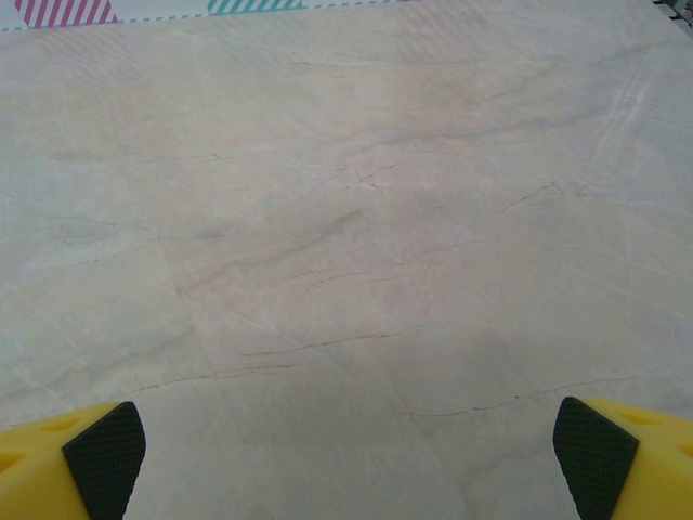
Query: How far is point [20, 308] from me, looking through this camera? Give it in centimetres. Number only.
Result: 19.2
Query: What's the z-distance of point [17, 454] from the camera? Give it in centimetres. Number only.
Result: 7.0
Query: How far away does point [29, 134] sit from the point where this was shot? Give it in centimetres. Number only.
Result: 27.4
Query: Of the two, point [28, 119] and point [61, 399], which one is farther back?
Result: point [28, 119]
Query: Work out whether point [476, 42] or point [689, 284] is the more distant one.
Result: point [476, 42]
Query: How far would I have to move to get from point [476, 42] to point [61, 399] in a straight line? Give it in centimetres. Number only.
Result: 33.5
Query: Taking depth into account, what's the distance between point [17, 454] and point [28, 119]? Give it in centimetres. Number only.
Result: 29.6
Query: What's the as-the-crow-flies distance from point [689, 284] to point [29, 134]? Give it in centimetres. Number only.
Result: 37.4
